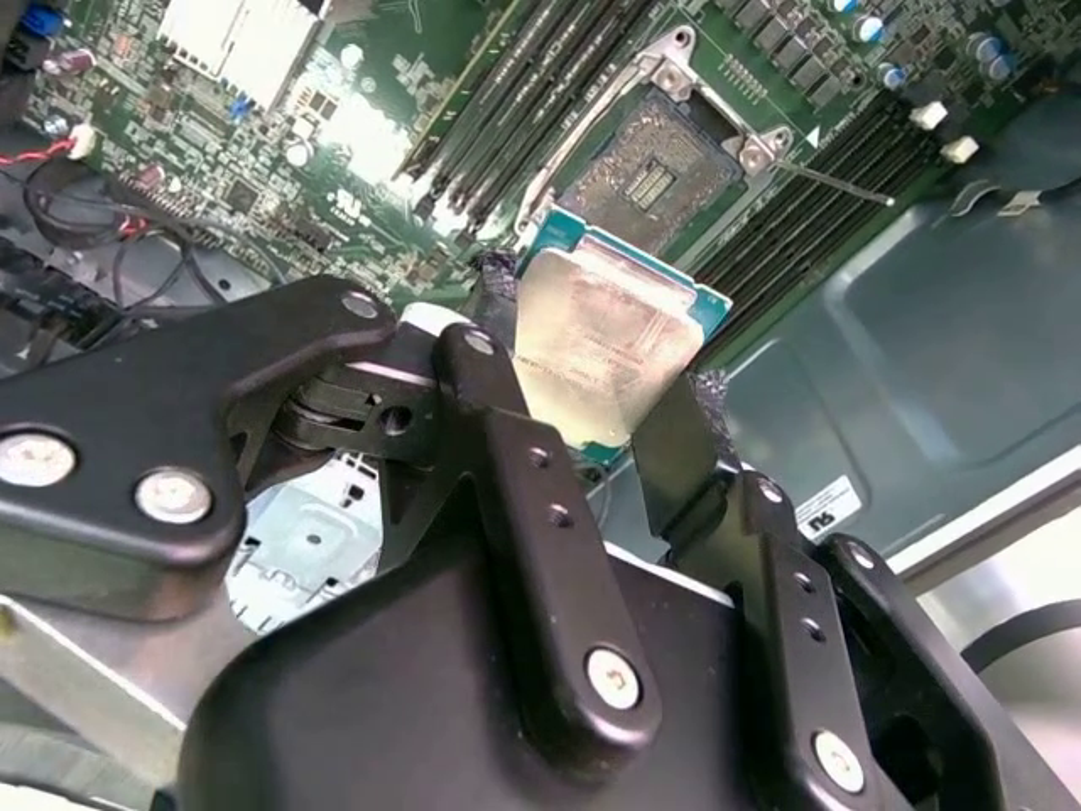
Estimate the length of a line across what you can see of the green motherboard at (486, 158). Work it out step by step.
True size ≈ 34.8 cm
Endpoints: (90, 158), (938, 158)
Apparent size = 938 - 90 = 848 px
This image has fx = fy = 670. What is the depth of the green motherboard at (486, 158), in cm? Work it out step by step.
Depth = focal length * true size / apparent size = 670 * 34.8 / 848 = 27.5 cm
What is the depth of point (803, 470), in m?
0.25
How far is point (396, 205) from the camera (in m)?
0.29
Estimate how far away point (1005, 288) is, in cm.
22.3
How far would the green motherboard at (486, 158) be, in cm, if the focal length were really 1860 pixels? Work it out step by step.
Depth = focal length * true size / apparent size = 1860 * 34.8 / 848 = 76.3 cm
